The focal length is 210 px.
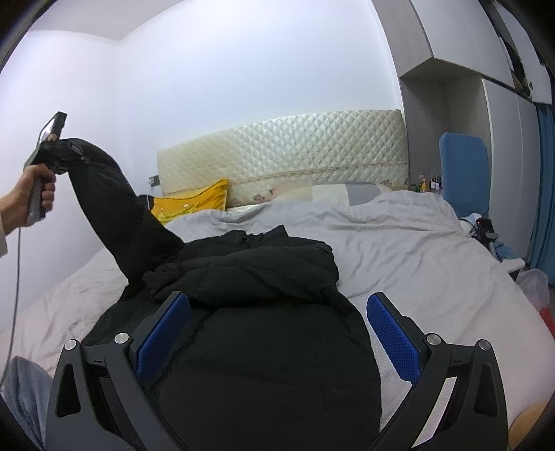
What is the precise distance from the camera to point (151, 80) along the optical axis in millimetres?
1155

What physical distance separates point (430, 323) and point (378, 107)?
124.9cm

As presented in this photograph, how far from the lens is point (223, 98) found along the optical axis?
1.175 m

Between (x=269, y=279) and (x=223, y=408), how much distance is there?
238mm

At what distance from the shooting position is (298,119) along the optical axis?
110.6 cm

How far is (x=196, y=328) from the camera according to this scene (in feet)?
1.048

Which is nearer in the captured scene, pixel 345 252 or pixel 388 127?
pixel 345 252

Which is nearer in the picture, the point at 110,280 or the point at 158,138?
the point at 110,280

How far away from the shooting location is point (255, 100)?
1.152 meters

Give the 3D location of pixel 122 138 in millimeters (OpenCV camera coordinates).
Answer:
(-1345, -813, 1374)

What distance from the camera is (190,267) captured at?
1.513 ft

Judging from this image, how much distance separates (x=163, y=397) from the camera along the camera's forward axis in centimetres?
17.6

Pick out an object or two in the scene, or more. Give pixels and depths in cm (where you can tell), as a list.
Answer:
- blue chair (462, 173)
- cream quilted headboard (285, 148): 118.1 cm
- black puffer jacket (257, 346): 27.5 cm
- plastic bag (533, 285)
- grey rumpled duvet (415, 250): 50.4 cm
- yellow pillow (190, 205): 119.5 cm

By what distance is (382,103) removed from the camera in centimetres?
102.6

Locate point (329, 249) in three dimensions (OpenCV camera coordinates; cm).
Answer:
(13.9, 4.7, 54.5)

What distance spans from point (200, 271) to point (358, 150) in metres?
1.062

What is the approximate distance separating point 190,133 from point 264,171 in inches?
24.50

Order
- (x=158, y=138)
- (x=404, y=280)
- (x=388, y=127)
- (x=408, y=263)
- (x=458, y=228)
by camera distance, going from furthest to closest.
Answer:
1. (x=158, y=138)
2. (x=388, y=127)
3. (x=458, y=228)
4. (x=408, y=263)
5. (x=404, y=280)
